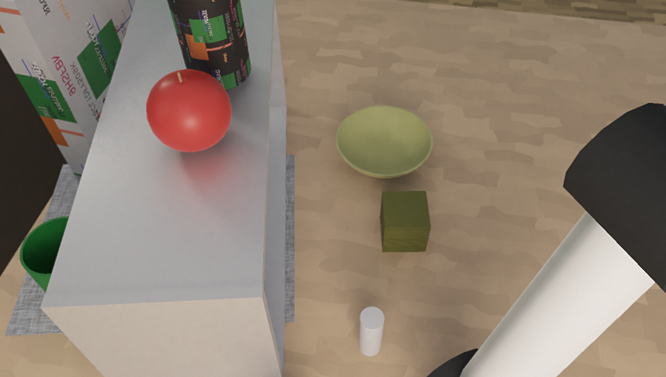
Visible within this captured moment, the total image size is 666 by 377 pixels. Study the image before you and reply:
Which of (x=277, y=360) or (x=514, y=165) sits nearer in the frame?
(x=277, y=360)

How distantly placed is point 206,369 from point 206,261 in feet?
0.51

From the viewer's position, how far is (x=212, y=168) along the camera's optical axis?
541 millimetres

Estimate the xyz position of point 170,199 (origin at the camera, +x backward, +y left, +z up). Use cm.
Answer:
(-51.8, 15.0, -1.1)

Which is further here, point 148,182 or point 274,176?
point 274,176

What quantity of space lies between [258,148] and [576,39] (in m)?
0.73

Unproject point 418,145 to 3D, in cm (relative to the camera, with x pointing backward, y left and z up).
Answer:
(-83.3, -12.8, 6.4)

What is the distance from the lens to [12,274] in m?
0.72

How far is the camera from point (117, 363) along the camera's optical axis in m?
0.55

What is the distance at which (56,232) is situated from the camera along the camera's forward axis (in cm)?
65.6

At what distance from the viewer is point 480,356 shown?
45.2 cm

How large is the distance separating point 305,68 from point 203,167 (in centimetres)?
47.7

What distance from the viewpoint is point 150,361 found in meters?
0.55

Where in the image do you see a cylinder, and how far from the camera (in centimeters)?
(371, 331), 59.5 centimeters

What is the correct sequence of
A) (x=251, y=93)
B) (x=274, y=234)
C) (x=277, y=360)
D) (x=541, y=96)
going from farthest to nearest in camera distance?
1. (x=541, y=96)
2. (x=274, y=234)
3. (x=251, y=93)
4. (x=277, y=360)

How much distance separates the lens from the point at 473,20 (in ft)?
3.45

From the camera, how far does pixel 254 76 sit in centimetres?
62.5

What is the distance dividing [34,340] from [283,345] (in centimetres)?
30.1
